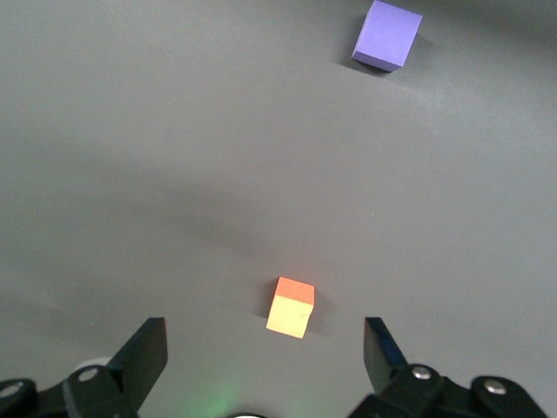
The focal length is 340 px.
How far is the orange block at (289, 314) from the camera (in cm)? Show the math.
Actual size: about 8.3 cm
Edges: (284, 334), (298, 282)
Size in the image = sqrt((298 - 284)^2 + (334 - 282)^2) = 54 px
Distance = focal length * actual size / size in the image = 340 * 8.3 / 54 = 52.3 cm
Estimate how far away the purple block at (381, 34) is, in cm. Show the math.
Actual size: about 6.4 cm
Edges: (362, 27), (411, 45)
Size in the image = sqrt((411 - 362)^2 + (45 - 27)^2) = 52 px
Distance = focal length * actual size / size in the image = 340 * 6.4 / 52 = 41.8 cm
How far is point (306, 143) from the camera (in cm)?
50.4
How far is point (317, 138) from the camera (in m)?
0.50
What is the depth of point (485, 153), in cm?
48.6
